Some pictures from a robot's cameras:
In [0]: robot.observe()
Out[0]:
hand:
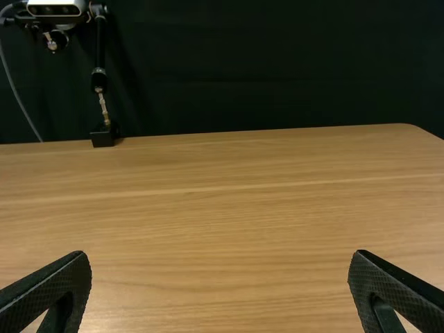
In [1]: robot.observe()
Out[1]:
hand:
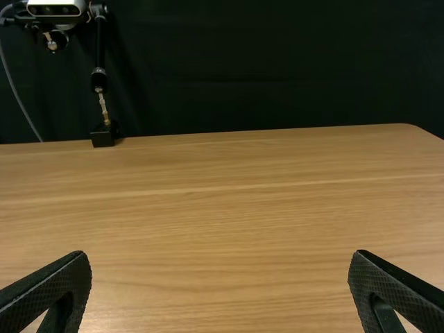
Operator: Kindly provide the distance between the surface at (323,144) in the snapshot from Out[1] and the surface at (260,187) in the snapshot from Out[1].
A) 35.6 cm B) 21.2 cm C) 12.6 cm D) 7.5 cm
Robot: B
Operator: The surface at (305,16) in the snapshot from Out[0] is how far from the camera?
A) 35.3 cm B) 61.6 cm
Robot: B
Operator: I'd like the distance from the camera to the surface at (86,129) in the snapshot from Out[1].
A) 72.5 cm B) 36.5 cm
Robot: A
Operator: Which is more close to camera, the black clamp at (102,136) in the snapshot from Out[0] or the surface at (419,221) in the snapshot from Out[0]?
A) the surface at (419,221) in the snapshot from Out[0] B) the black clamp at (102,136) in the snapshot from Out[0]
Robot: A
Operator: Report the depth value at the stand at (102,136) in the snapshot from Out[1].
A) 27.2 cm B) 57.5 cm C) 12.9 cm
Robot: B
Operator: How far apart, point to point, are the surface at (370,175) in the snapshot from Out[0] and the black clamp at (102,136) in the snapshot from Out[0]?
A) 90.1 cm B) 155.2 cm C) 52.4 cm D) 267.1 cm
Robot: C
